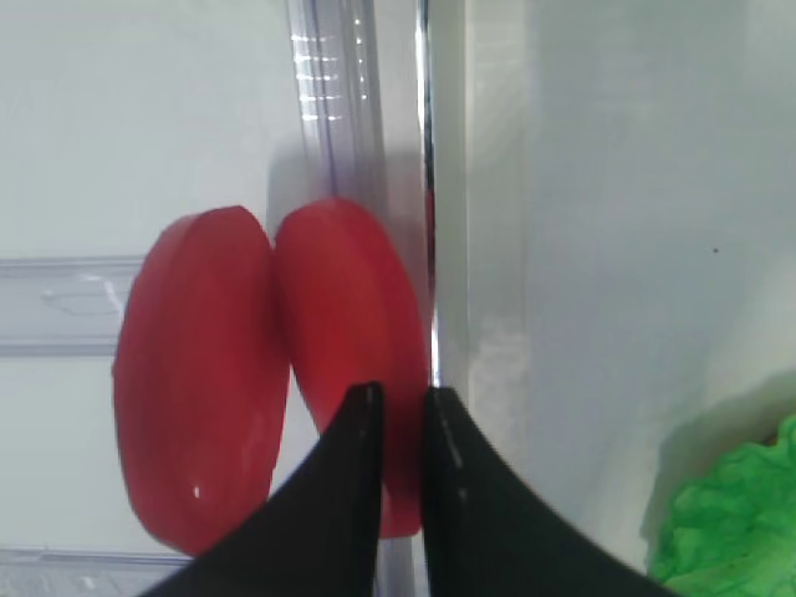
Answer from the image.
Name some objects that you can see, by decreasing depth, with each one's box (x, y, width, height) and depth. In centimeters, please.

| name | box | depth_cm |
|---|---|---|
| green lettuce leaf | [650, 417, 146, 180] | 18.4 |
| clear plastic tray | [0, 0, 430, 597] | 17.3 |
| clear plastic tray | [432, 0, 364, 571] | 16.5 |
| red plastic tomato | [114, 208, 175, 347] | 12.3 |
| red plastic tomato | [275, 199, 154, 338] | 12.1 |

